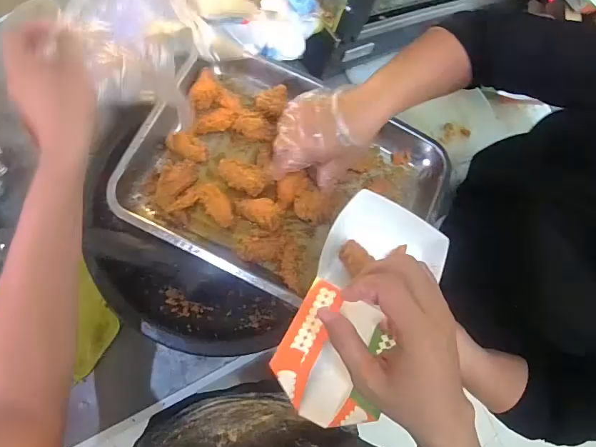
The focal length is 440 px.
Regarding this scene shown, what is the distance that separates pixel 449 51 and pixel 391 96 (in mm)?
108

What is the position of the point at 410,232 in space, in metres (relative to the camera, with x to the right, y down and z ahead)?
(0.127, 0.008, 0.485)

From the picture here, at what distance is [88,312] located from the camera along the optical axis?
20.71 inches

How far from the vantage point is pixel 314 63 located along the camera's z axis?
70.0cm

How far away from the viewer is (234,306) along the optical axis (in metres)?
0.554

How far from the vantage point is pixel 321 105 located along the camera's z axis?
49.3cm

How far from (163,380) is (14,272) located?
32.7 cm

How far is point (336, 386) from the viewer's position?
1.141 feet

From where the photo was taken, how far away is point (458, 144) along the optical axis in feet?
2.509

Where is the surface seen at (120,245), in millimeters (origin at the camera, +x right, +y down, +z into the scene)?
(-211, 25, 495)

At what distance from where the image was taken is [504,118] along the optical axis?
0.790 meters

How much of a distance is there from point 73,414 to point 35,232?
1.132 ft

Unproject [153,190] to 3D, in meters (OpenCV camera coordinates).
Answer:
(-0.188, -0.045, 0.554)

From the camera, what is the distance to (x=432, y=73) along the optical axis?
49.1cm

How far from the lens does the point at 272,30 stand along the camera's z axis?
595 mm
